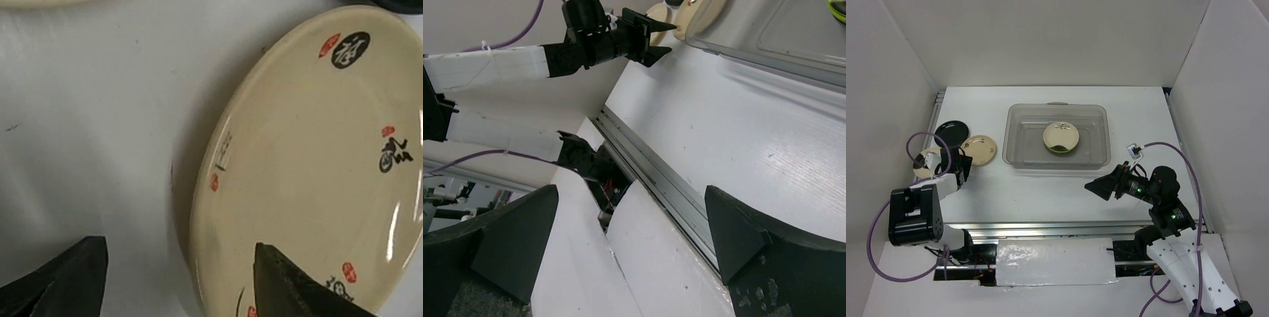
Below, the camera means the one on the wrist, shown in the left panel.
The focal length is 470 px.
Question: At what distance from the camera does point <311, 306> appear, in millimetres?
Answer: 90 millimeters

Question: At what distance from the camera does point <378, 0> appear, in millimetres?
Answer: 185 millimeters

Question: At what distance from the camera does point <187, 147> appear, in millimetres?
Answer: 164 millimeters

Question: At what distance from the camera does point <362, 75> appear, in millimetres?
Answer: 208 millimeters

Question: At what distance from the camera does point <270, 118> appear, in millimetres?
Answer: 181 millimeters

